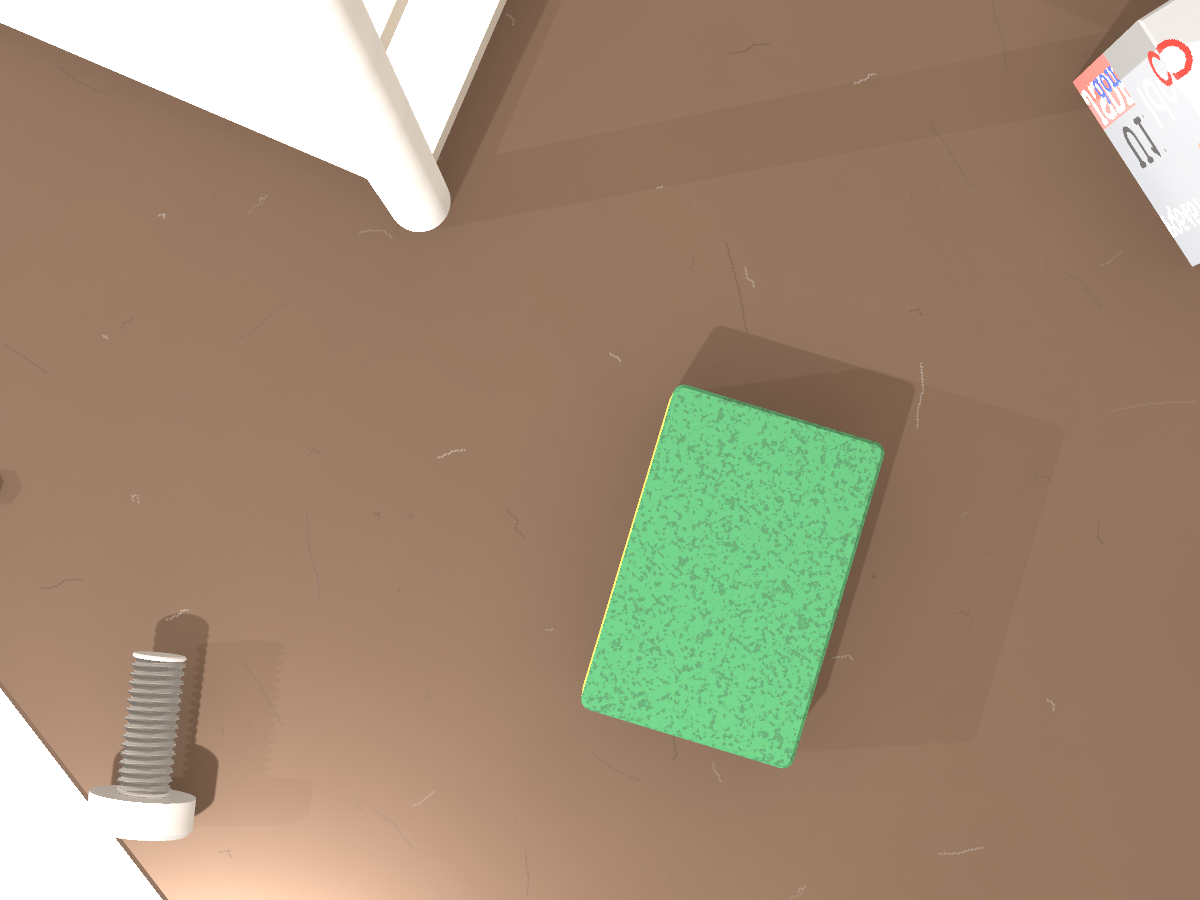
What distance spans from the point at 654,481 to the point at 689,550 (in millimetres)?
22

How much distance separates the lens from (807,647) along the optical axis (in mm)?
540

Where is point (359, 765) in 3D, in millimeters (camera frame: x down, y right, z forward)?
(94, -72, 576)

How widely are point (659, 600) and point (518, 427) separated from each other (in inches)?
2.94

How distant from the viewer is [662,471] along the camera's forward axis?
1.779 feet

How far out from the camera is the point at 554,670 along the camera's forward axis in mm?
577

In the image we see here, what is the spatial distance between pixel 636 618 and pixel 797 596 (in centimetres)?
4.5

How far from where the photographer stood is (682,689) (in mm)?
540

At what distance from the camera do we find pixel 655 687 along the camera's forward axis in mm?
540

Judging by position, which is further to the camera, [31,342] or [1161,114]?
[31,342]

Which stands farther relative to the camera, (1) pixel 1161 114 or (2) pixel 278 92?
(2) pixel 278 92

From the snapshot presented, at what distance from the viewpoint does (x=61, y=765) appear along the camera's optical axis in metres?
0.58

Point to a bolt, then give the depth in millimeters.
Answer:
(146, 760), 555 millimeters

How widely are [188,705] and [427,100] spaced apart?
19.3 cm

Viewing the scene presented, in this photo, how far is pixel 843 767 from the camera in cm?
57.5

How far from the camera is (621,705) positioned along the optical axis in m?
0.54

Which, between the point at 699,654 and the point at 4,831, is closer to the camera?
the point at 699,654

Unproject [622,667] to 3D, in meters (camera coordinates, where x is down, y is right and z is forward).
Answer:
(0.061, 0.006, 0.540)
